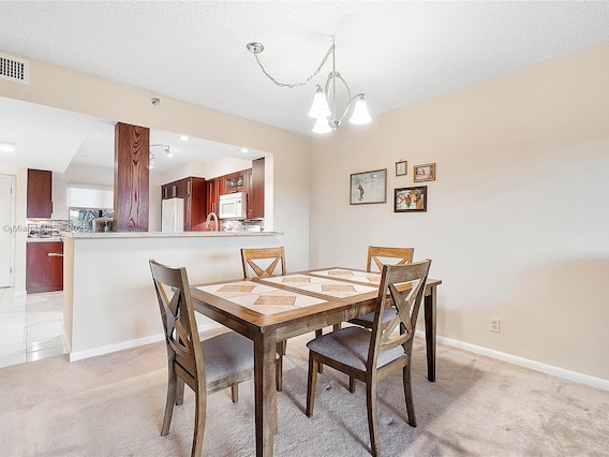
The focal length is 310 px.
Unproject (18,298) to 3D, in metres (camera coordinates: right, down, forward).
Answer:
(-4.26, 1.04, 4.47)

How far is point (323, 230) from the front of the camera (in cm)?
412

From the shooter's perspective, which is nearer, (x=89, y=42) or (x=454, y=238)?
(x=89, y=42)

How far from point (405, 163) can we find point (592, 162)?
1.42 metres

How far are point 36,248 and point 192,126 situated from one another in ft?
12.7

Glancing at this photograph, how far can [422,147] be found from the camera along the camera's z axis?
3154 millimetres

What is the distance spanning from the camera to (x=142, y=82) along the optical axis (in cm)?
263

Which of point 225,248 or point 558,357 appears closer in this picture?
point 558,357

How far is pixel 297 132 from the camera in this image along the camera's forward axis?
162 inches

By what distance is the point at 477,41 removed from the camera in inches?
85.1

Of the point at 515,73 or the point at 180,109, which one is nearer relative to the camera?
the point at 515,73

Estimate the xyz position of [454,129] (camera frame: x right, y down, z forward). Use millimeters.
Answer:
(1387, -924, 2944)

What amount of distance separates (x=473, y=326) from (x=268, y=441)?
2290mm

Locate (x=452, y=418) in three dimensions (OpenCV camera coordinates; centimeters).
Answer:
(84, 108, 180)

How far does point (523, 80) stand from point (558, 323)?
1902 mm

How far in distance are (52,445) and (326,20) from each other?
2751 mm

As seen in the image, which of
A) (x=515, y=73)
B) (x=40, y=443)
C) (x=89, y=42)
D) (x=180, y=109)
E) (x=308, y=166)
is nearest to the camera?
(x=40, y=443)

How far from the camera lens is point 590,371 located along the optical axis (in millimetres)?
2270

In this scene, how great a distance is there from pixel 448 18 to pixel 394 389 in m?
2.37

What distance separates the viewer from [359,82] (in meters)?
2.73

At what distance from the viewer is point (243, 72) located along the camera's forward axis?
2536 mm

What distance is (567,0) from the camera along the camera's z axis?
5.88ft

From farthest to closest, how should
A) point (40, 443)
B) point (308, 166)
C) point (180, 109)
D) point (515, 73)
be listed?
point (308, 166)
point (180, 109)
point (515, 73)
point (40, 443)
